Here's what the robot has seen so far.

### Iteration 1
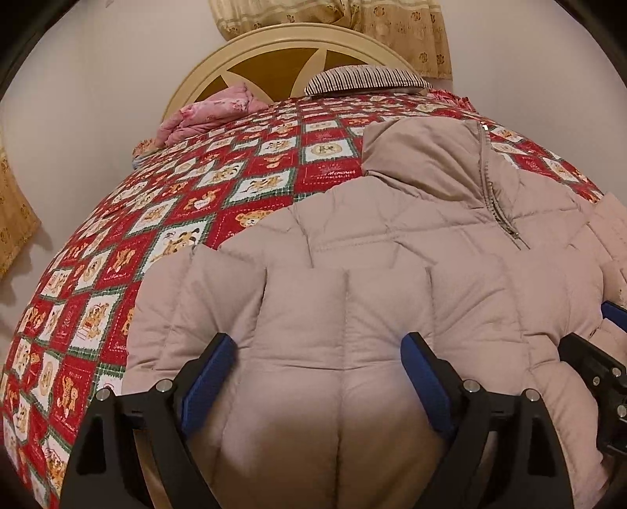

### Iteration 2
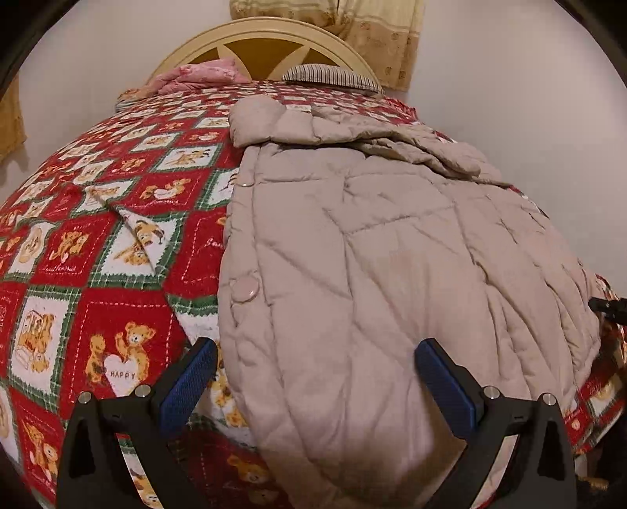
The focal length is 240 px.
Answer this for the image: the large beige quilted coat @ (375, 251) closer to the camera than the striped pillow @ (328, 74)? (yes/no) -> Yes.
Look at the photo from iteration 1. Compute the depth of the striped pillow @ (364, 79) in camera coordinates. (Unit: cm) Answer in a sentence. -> Seen from the camera, the striped pillow @ (364, 79) lies at a depth of 82.4 cm.
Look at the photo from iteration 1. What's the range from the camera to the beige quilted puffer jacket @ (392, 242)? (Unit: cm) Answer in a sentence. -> The beige quilted puffer jacket @ (392, 242) is at a depth of 14.0 cm.
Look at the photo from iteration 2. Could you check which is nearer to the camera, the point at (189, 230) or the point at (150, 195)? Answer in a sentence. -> Comparing the point at (189, 230) and the point at (150, 195), the smaller distance from the camera belongs to the point at (189, 230).
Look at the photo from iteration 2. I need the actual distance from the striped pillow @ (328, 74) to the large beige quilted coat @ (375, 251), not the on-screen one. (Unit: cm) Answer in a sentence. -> Taking depth into account, the striped pillow @ (328, 74) and the large beige quilted coat @ (375, 251) are 144.4 cm apart.
